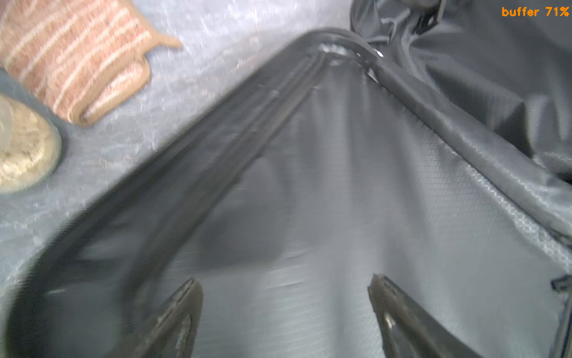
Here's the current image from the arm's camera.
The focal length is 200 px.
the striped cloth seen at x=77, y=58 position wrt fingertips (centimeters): left 20.4, up 9.9, forward 16.3
